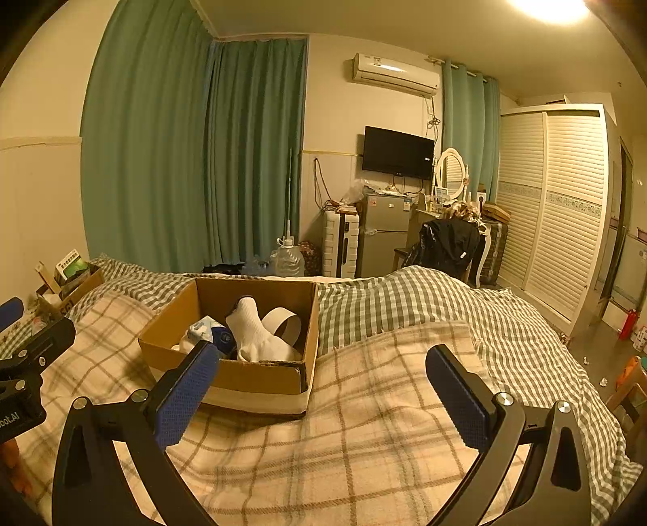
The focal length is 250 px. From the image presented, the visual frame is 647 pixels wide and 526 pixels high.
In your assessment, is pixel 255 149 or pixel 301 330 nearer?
pixel 301 330

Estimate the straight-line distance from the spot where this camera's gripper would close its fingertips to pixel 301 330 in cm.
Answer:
30.4

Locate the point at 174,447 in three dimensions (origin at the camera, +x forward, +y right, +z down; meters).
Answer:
(0.200, -0.176, 0.208)

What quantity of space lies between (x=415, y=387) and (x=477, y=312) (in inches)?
10.89

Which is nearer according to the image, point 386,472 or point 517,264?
point 386,472

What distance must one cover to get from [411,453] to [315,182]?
7.589 feet

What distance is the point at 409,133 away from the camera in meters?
2.114

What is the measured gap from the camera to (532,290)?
1.842m

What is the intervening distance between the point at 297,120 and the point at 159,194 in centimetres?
140.8

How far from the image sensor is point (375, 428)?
20.8cm

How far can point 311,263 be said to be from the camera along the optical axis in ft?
7.149

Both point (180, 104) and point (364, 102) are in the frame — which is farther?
point (364, 102)

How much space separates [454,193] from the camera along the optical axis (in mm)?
2245

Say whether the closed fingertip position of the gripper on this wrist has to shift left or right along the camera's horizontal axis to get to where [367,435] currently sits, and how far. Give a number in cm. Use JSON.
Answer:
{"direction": "right", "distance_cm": 4.1}

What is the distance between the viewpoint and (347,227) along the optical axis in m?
1.963

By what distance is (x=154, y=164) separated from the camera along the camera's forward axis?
1180 millimetres

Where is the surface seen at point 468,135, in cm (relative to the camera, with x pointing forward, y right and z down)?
(205.6, 155.6, -146.3)

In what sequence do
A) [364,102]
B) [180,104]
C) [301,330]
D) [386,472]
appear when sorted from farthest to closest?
[364,102] > [180,104] > [301,330] > [386,472]

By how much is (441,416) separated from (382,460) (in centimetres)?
8.4

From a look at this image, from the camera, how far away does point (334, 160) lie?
218.0 cm

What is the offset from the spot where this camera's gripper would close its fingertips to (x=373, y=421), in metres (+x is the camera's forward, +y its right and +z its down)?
(0.092, 0.051, 0.119)

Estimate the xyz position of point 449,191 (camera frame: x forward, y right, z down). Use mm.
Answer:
(2237, 1290, -814)

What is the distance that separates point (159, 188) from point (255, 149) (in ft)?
3.610

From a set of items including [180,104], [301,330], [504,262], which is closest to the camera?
[301,330]

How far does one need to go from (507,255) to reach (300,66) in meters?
2.913

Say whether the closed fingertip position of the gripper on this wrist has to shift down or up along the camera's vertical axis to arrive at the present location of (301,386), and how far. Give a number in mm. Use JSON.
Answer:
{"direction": "down", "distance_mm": 89}

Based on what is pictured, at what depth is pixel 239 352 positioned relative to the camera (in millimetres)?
286
